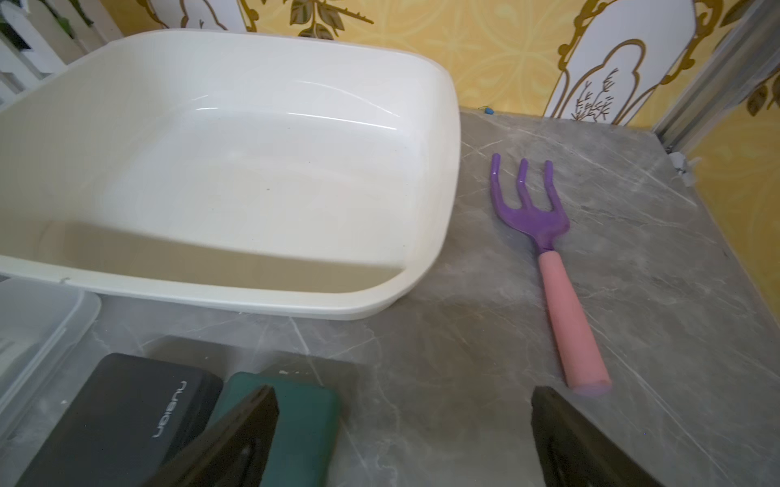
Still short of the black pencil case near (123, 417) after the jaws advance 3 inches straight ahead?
No
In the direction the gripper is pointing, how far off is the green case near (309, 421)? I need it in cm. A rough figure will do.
4
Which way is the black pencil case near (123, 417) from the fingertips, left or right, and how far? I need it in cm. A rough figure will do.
16 to the left
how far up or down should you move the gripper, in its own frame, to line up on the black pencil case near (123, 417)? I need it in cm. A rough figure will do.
7 down
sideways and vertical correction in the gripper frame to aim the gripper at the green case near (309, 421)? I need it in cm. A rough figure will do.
5 to the left, then 7 down
